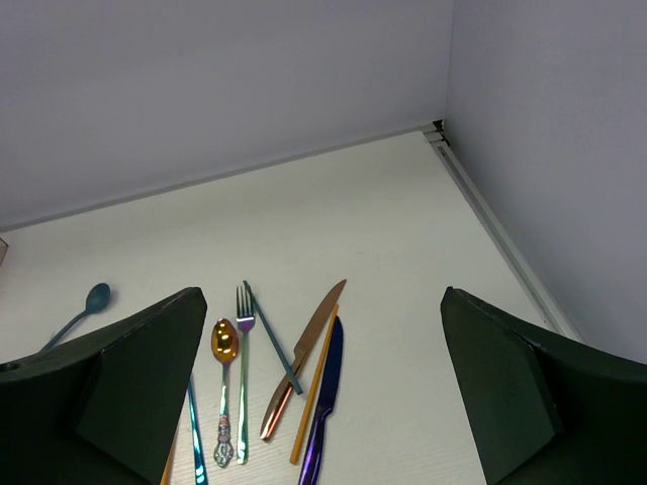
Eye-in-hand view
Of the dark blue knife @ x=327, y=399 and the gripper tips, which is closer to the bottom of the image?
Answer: the dark blue knife @ x=327, y=399
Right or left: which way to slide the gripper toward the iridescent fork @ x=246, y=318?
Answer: left
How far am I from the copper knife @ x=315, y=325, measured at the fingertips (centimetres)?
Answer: 34.9
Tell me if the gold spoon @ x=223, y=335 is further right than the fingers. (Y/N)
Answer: N
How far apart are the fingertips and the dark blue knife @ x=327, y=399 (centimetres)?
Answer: 31.5
